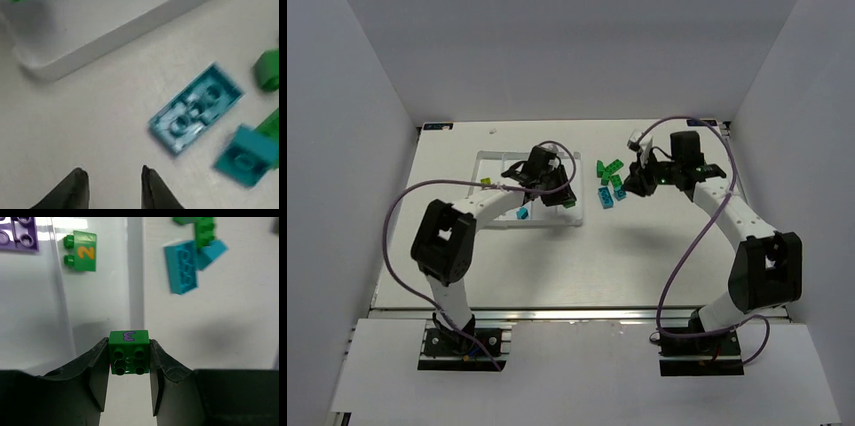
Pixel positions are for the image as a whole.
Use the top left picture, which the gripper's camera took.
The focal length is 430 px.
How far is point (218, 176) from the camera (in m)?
0.315
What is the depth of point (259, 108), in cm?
32.2
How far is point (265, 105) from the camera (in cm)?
32.2
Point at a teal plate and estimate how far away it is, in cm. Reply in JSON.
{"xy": [196, 109], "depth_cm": 31.3}
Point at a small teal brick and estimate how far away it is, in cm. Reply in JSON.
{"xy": [248, 157], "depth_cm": 29.0}
